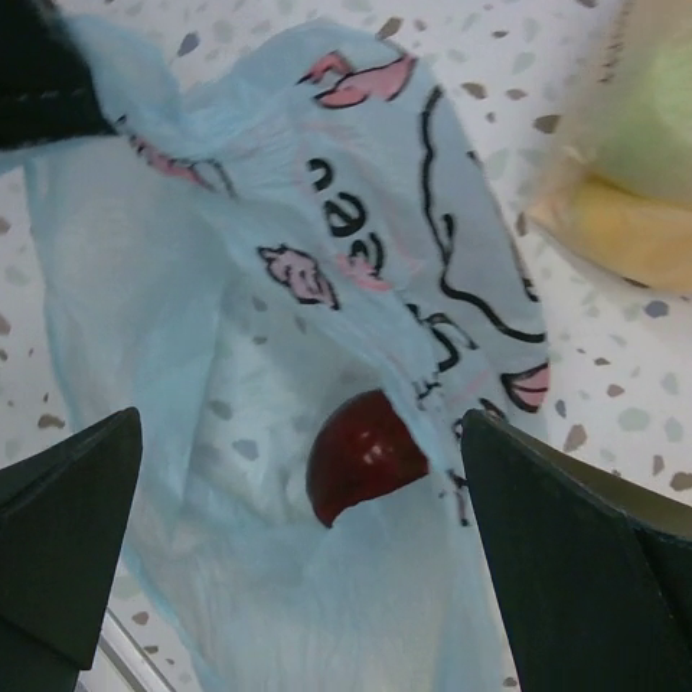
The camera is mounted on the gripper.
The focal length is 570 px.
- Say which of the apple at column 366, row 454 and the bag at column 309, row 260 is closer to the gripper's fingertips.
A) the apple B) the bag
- B)
